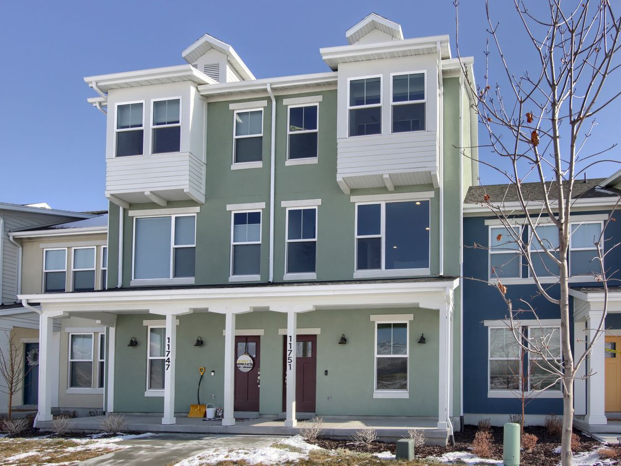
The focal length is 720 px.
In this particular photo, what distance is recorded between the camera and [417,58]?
695 inches

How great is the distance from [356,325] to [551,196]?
622cm

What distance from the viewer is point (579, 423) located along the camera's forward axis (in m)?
16.6

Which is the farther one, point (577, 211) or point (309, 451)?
point (577, 211)

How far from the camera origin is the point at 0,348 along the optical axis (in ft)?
68.3

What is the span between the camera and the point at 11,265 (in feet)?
77.4

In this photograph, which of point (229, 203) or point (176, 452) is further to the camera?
point (229, 203)

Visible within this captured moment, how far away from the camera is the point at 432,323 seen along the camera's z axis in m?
17.7

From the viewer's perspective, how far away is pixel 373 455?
44.7 feet

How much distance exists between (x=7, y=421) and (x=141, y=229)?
240 inches

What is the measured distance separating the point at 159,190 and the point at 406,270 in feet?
22.4

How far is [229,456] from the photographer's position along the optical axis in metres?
13.6

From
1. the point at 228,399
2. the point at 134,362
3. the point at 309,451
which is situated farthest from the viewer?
the point at 134,362

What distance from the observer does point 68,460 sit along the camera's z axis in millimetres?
13896

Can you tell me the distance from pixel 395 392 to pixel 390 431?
7.90ft

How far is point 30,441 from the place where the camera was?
1600cm

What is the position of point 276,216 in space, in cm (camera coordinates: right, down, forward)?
(-90, -44, 1907)

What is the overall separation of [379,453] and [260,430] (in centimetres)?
329

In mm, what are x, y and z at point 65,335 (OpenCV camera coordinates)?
(-7877, 3275, 22890)

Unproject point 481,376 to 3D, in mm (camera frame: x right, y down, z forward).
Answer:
(4324, 3618, 18164)

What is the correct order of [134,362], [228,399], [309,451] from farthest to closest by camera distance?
[134,362], [228,399], [309,451]

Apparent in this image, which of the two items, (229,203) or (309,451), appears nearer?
(309,451)

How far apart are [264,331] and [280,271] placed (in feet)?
5.44
